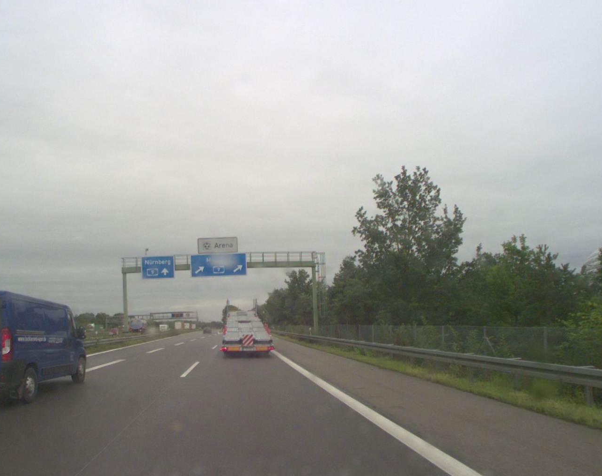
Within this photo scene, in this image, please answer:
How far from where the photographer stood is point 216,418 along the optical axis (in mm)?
6905

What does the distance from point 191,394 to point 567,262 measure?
23106 millimetres

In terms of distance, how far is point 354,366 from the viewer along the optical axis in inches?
654

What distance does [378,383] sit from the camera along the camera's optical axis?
37.8 feet

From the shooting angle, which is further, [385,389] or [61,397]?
[385,389]

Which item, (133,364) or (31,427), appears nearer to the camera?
(31,427)

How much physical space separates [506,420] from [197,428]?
4757 millimetres

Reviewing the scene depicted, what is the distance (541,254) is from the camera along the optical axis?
29.4 metres

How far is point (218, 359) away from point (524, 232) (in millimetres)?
20341

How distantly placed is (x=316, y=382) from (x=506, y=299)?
1992 centimetres

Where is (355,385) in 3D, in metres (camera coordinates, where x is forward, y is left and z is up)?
(11.19, -1.31, -3.60)

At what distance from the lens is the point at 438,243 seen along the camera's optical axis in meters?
29.5

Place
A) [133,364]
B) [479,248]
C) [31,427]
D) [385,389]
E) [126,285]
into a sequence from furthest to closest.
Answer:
[126,285] → [479,248] → [133,364] → [385,389] → [31,427]

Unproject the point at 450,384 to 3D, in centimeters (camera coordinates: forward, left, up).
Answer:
(1132, -358, -355)

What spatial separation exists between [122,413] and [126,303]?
37.7 m

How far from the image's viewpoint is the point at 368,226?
29128 millimetres

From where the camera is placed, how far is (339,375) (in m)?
13.4

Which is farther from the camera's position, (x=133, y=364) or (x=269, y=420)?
(x=133, y=364)

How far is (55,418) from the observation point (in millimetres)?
6596

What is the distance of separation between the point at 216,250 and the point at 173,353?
842 inches

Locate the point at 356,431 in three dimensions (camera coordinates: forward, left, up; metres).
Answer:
(6.32, -0.79, -2.70)

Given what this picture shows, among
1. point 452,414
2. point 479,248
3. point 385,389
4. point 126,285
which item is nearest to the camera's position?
point 452,414

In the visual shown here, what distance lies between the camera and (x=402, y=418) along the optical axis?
7.25 meters
